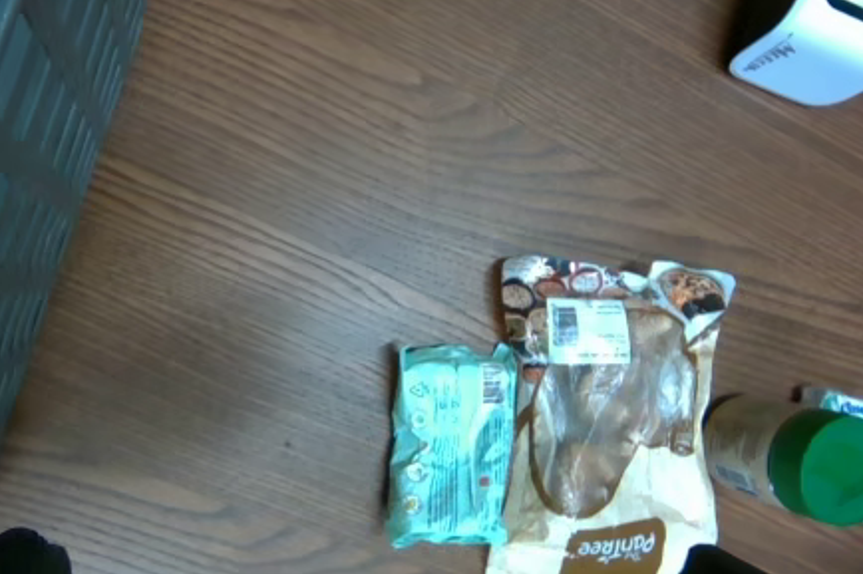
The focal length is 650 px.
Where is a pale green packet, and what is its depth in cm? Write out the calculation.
Pixel: (456, 382)
Edge pixels: (446, 542), (458, 346)
Apparent size = √((458 - 446)² + (542 - 346)²) = 196 px
True size ≈ 11.5 cm
Distance = focal length × true size / apparent size = 650 × 11.5 / 196 = 38.1 cm
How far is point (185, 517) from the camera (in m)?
0.38
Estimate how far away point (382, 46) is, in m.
0.39
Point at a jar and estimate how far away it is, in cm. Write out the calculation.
Pixel: (800, 455)
Edge pixels: (780, 505), (812, 407)
Apparent size = √((812 - 780)² + (505 - 407)²) = 103 px
True size ≈ 6.1 cm
Distance = focal length × true size / apparent size = 650 × 6.1 / 103 = 38.5 cm
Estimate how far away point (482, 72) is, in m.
0.40
